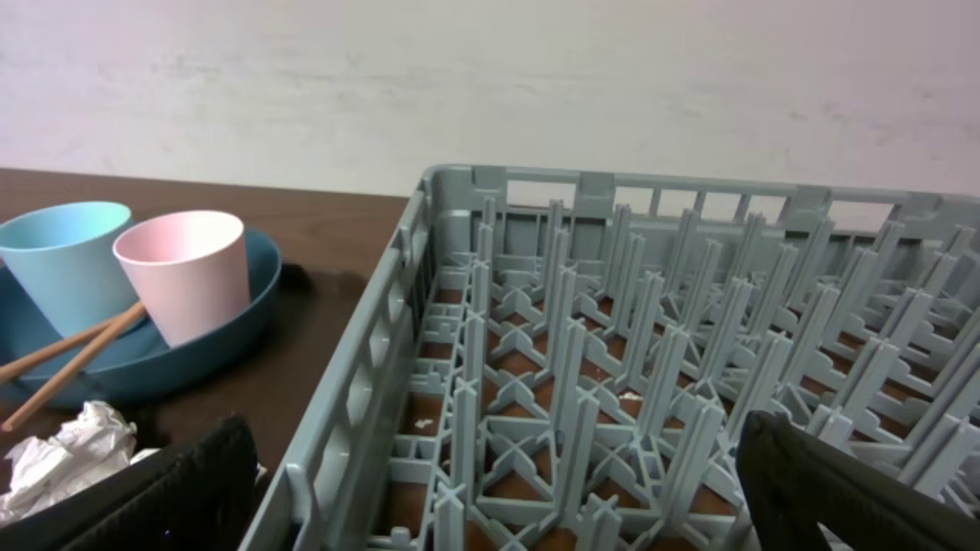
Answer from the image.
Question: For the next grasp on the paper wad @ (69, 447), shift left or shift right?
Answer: left

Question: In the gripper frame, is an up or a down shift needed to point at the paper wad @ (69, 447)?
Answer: down

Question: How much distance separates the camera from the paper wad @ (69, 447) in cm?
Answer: 24.1

